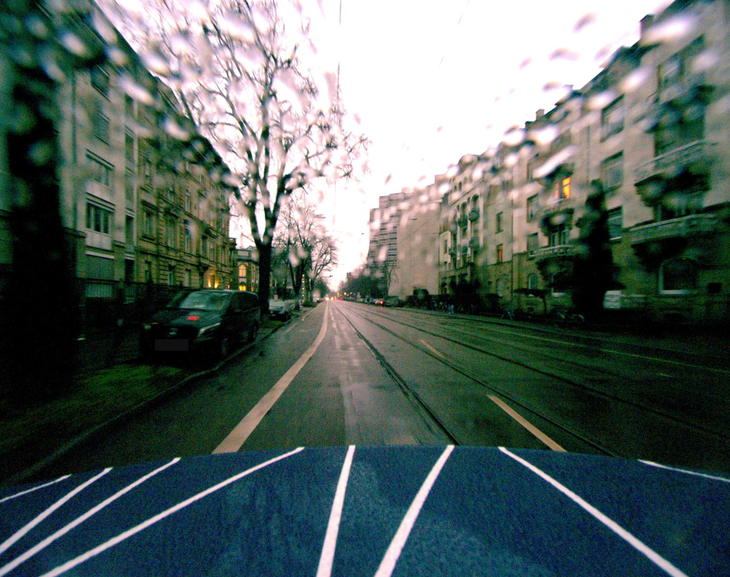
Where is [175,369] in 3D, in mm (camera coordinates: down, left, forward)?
(1923, 4498, 6664)

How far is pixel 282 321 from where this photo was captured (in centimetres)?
1975

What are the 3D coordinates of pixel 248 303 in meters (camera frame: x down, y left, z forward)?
(0.52, 4.08, 9.96)

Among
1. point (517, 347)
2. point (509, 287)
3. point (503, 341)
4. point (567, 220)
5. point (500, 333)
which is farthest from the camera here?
point (509, 287)

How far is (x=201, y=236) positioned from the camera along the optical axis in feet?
98.0

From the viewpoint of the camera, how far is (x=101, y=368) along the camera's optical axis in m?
6.14

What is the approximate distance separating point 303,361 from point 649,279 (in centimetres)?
2031

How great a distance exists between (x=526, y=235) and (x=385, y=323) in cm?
1871

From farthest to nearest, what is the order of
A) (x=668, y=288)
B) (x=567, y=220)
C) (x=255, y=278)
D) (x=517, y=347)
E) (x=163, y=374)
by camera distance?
(x=255, y=278) > (x=567, y=220) > (x=668, y=288) > (x=517, y=347) > (x=163, y=374)

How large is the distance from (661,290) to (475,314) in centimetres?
1079

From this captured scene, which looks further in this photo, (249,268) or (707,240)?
(249,268)

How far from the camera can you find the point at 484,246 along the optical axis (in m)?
34.8

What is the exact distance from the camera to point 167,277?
2361 centimetres

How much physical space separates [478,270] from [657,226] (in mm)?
19019

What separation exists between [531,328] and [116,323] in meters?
18.6

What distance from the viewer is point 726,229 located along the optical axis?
1416 cm

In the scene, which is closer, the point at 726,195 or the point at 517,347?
the point at 517,347

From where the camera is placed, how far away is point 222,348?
721cm

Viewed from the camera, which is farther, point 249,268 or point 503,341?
point 249,268

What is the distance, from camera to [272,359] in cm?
806

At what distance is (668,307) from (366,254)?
209 ft

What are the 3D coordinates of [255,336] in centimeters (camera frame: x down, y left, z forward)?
(181, 411, 1067)

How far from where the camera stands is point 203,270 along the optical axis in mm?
30853
